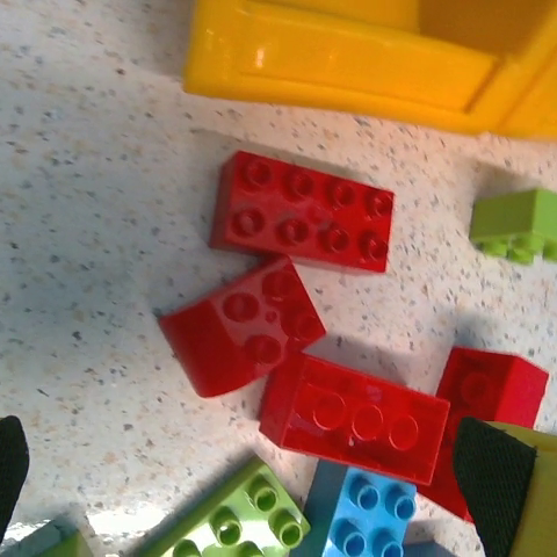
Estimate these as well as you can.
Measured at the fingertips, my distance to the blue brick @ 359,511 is nine centimetres.
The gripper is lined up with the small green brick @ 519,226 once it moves eleven centimetres to the right and one centimetre up.
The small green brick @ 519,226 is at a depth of eighteen centimetres.
